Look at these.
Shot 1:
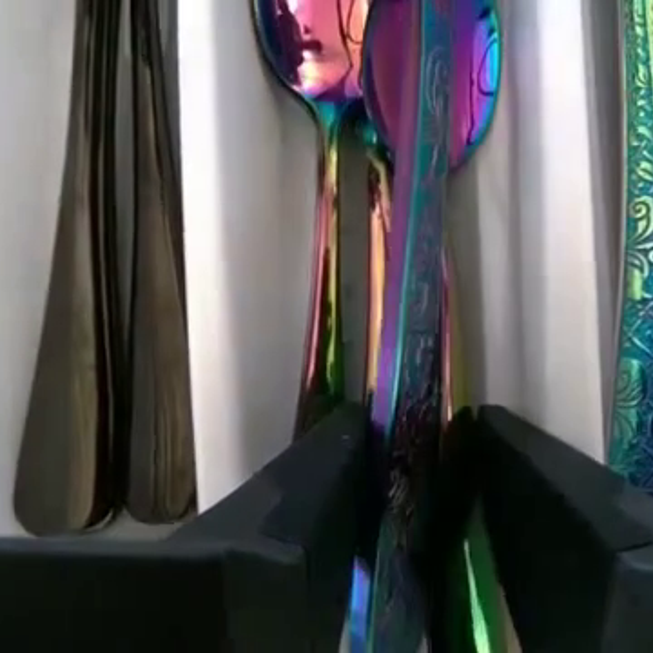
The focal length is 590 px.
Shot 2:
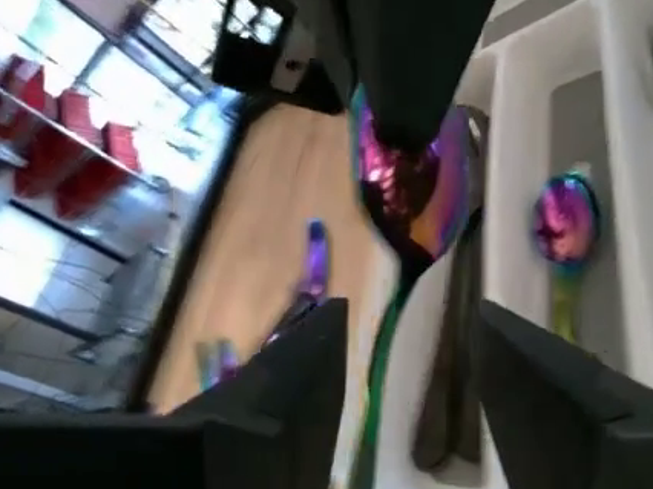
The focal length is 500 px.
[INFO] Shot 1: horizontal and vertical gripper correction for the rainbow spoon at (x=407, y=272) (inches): 0.1 left, 1.3 up
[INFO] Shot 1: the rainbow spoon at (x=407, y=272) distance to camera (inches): 3.7
